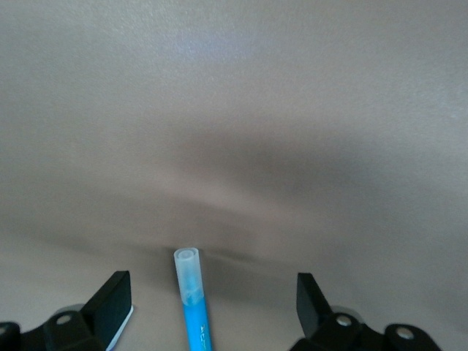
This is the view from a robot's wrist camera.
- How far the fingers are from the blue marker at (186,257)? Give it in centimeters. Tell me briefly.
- It's 2.9 centimeters.
